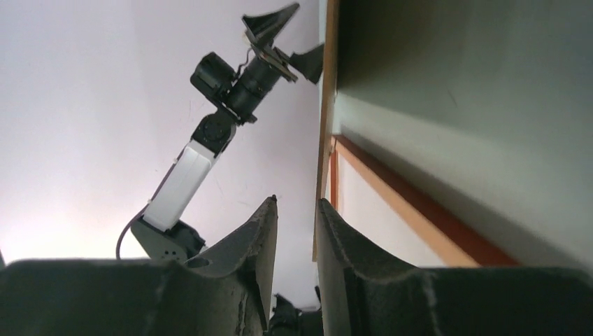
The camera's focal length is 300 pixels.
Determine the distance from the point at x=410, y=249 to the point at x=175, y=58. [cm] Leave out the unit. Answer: 73.2
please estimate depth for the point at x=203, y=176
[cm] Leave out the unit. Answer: 53.7
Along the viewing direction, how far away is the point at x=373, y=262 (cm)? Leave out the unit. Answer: 7.3
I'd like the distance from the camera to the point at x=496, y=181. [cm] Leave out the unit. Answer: 13.3
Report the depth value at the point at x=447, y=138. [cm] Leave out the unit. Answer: 17.2
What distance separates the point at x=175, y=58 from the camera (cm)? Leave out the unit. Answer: 74.7
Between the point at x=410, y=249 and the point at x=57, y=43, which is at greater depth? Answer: point at x=57, y=43
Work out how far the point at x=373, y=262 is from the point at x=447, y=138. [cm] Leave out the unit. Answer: 12.6
